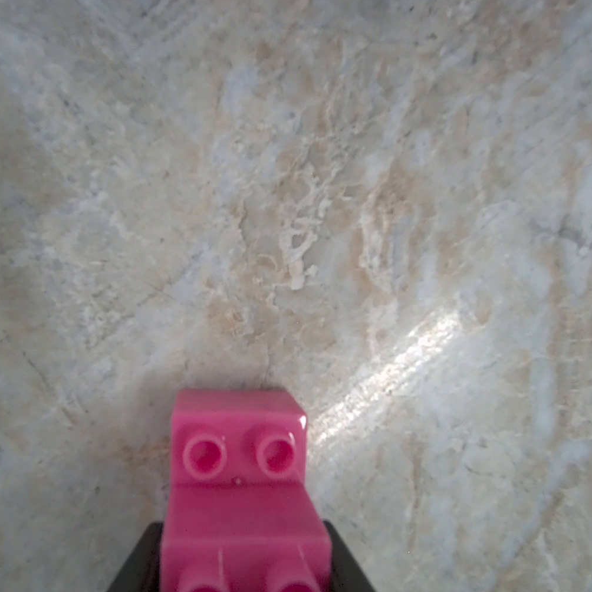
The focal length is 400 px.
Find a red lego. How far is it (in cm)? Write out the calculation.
Location: (247, 546)
Opposite edges: (165, 524), (323, 525)
Size in pixels = sqrt((323 - 165)^2 + (525 - 524)^2) = 158 px
Real size ≈ 3.1 cm
Depth = focal length * real size / size in pixels = 400 * 3.1 / 158 = 7.8 cm
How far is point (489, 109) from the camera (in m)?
0.116
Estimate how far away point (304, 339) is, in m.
0.112
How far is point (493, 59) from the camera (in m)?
0.116
